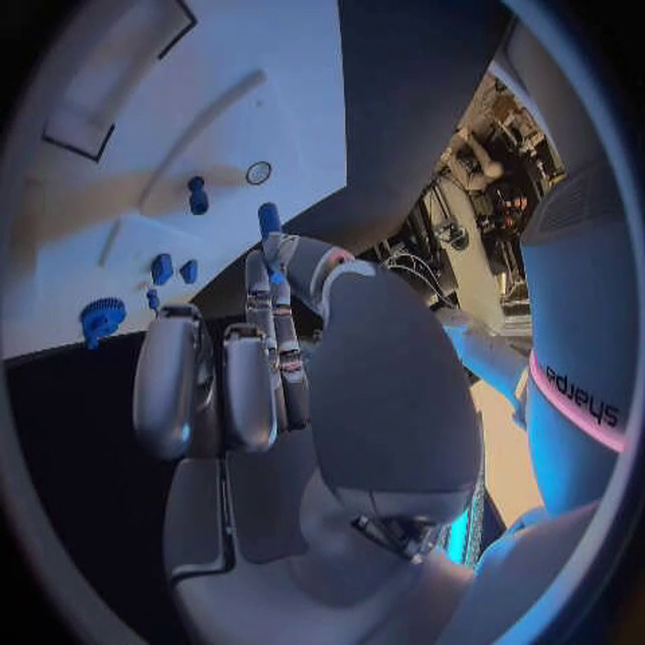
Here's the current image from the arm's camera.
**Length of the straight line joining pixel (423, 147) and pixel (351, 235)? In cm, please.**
Looks like 25.5 cm.

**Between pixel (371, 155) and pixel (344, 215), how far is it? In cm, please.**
It comes to 13.1 cm.

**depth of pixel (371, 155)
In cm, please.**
18.1 cm from the camera.

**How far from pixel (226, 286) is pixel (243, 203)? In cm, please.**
Close to 20.3 cm.

